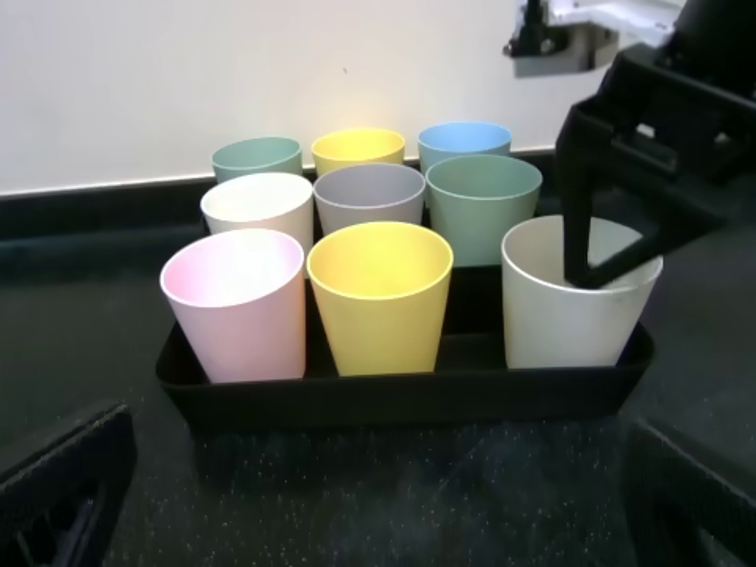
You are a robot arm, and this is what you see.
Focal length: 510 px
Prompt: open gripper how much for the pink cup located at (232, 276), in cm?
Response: 6.5 cm

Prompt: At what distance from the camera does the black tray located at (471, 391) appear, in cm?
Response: 26.9 cm

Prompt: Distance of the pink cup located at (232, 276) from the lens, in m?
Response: 0.295 m

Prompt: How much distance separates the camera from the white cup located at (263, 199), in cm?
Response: 36.2 cm

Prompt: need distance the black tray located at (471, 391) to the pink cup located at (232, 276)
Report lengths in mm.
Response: 148 mm

